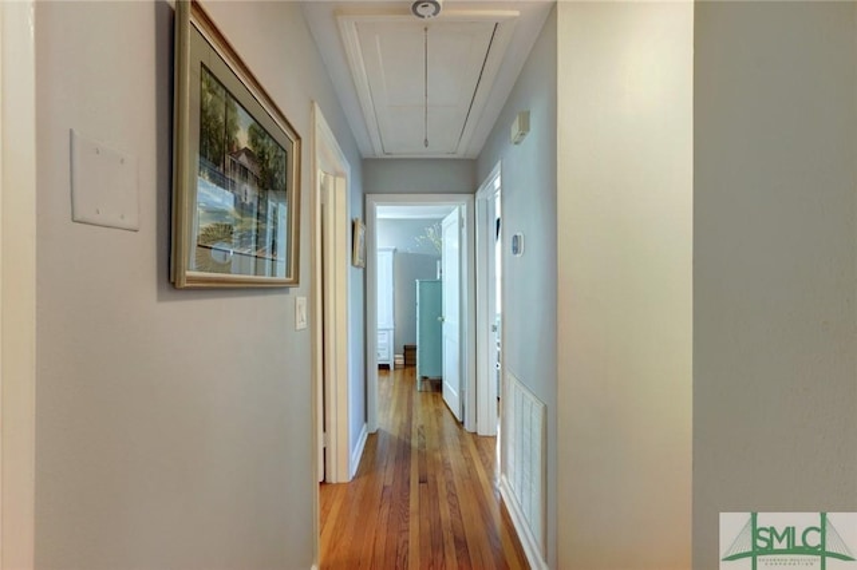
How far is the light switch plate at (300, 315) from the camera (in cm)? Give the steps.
Edge pixels: (300, 296), (300, 330)
Real size ≈ 13.1 cm
Size in pixels = 330 − 296 = 34 px
Focal length ≈ 410 px
Distance from the camera = focal length × real size / size in pixels = 410 × 13.1 / 34 = 158.0 cm
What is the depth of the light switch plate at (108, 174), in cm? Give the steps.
Edge pixels: (71, 129), (138, 230)
Real size ≈ 17.1 cm
Size in pixels = √((138 − 71)² + (230 − 129)²) = 121 px
Distance from the camera = focal length × real size / size in pixels = 410 × 17.1 / 121 = 57.9 cm
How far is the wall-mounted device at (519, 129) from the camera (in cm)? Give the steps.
Edge pixels: (520, 111), (520, 143)
Real size ≈ 15.0 cm
Size in pixels = 143 − 111 = 32 px
Distance from the camera = focal length × real size / size in pixels = 410 × 15.0 / 32 = 192.2 cm
